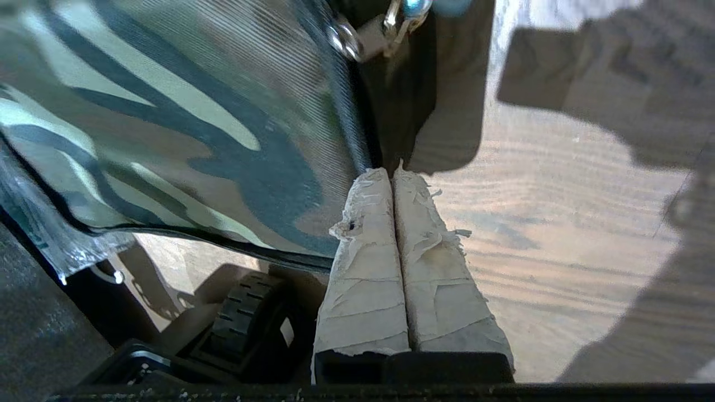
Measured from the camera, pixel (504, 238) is 0.353 meters away.
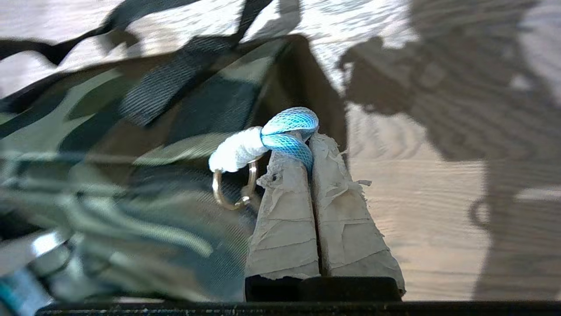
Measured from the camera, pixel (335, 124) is 0.310 meters away.
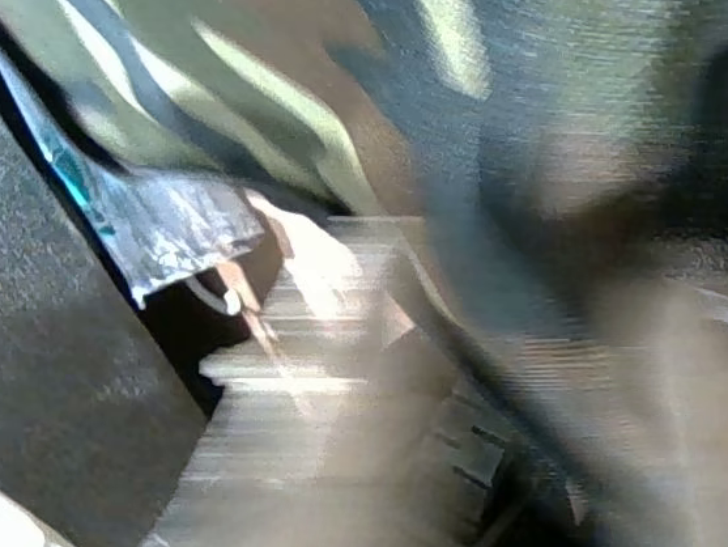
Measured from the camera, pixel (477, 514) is 0.458 meters away.
